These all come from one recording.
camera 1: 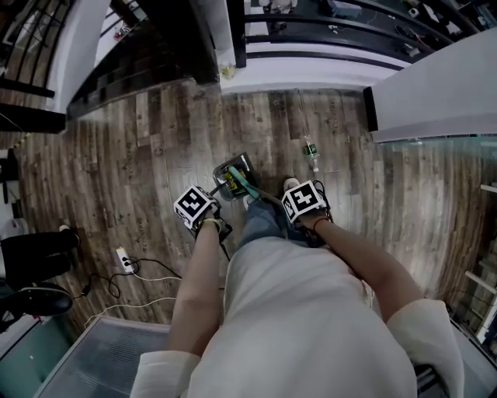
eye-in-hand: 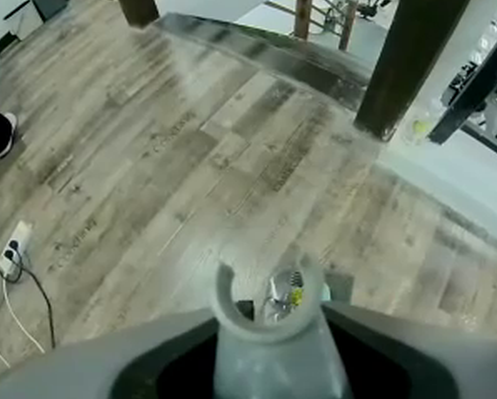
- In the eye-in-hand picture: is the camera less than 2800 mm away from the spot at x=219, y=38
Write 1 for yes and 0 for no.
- 1
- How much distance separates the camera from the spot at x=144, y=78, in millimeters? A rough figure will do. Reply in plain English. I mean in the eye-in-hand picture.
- 1097 mm from the camera.
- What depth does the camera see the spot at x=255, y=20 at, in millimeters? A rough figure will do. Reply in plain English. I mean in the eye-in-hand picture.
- 2222 mm or so.
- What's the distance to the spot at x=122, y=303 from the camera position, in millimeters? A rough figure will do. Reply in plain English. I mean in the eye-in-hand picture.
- I'd say 742 mm.
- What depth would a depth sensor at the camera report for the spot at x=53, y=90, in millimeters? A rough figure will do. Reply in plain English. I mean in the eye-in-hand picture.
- The spot at x=53, y=90 sits about 1155 mm away.
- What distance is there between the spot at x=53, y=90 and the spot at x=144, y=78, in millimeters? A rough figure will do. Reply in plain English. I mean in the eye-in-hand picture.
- ~587 mm
